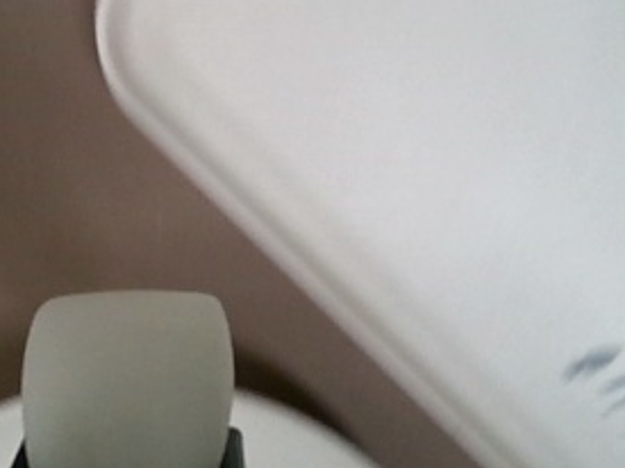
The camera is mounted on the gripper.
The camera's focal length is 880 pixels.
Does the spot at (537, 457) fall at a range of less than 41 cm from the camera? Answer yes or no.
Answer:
yes
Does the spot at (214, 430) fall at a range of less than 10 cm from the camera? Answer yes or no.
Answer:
no
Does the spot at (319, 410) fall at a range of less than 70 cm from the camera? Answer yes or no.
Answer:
yes
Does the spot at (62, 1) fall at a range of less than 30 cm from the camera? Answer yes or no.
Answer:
yes
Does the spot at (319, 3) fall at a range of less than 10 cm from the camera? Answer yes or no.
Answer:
no
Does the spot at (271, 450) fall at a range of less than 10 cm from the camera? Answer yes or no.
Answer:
no
